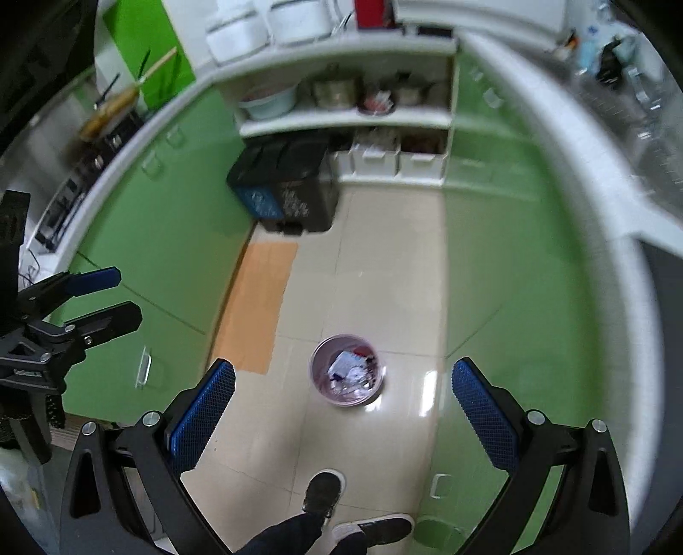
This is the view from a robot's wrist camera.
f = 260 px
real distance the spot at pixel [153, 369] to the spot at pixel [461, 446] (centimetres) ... 92
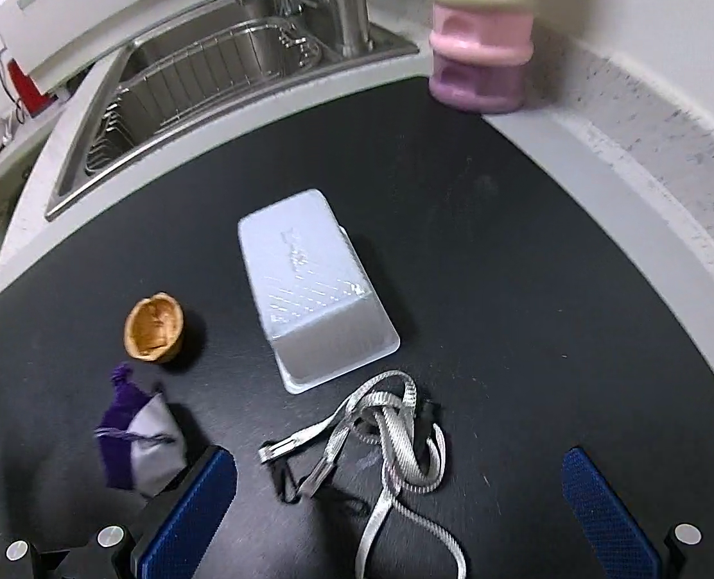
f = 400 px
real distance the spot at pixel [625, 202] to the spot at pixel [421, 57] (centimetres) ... 24
